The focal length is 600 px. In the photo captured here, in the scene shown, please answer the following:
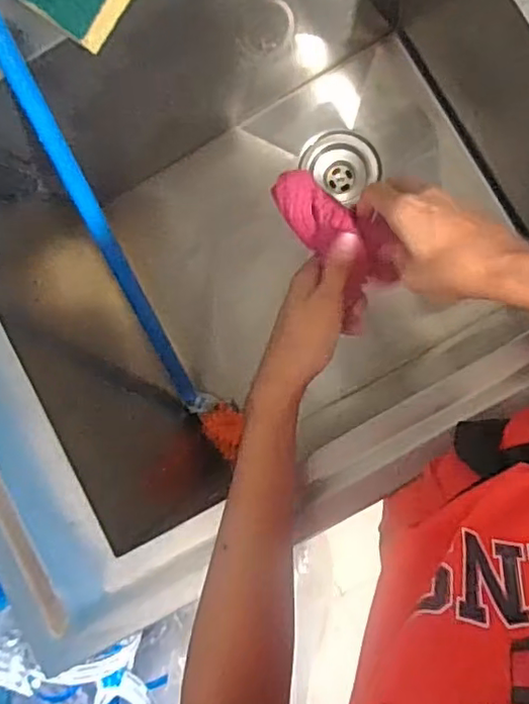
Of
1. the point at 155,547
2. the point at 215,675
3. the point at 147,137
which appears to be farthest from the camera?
the point at 147,137

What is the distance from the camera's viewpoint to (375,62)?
0.801 meters

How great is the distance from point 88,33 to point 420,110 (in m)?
0.478

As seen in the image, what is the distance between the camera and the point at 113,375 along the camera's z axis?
2.468 ft

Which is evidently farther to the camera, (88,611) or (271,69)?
(271,69)

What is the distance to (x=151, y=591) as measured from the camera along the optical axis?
52.7cm

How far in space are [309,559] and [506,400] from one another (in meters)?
0.444

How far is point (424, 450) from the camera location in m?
0.486

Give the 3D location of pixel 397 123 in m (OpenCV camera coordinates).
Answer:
(0.189, -0.326, 0.815)

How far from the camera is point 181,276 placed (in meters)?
0.964

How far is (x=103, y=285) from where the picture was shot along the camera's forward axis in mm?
848

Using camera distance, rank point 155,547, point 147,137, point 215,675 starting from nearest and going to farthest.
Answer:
point 215,675 < point 155,547 < point 147,137

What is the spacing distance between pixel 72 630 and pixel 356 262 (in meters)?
0.381

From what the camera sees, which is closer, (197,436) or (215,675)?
(215,675)

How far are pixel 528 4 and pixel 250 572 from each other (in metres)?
0.488

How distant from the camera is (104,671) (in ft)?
2.158

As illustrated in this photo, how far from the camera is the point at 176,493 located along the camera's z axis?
69.8cm

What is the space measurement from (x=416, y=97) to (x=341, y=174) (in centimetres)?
15.2

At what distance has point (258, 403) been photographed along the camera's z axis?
1.470 ft

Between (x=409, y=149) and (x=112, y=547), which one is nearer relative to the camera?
(x=112, y=547)

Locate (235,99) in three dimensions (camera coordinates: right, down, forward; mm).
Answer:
(-39, -354, 817)

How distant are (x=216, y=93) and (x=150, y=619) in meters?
0.614

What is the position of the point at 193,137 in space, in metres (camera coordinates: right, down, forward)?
(-0.098, -0.308, 0.847)
